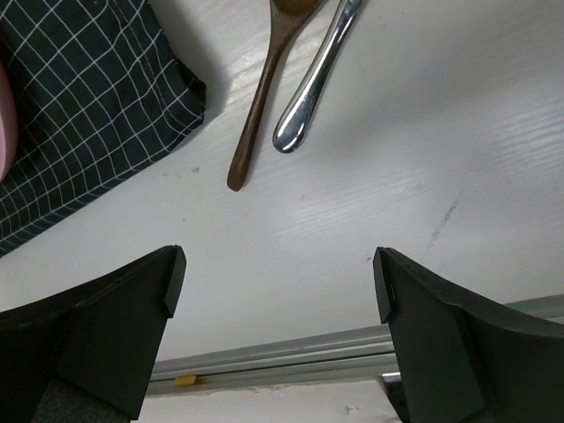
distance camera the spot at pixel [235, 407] Around 378 millimeters
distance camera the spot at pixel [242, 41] Around 197 millimeters
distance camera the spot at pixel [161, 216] Around 283 millimeters
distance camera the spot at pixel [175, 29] Around 205 millimeters
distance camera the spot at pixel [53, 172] Around 285 millimeters
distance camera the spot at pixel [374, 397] Around 304 millimeters
